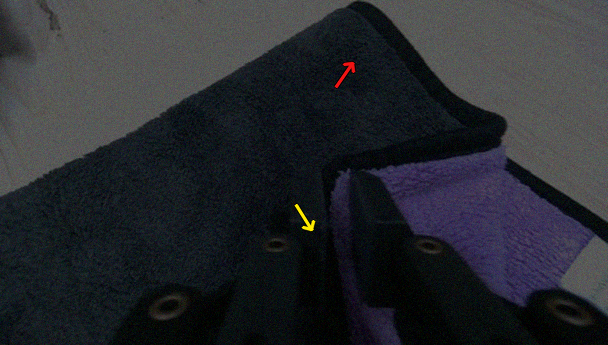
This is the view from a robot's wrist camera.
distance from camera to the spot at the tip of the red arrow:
13.7 cm
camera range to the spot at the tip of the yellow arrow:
7.0 cm
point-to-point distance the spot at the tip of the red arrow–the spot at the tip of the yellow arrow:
9.3 cm
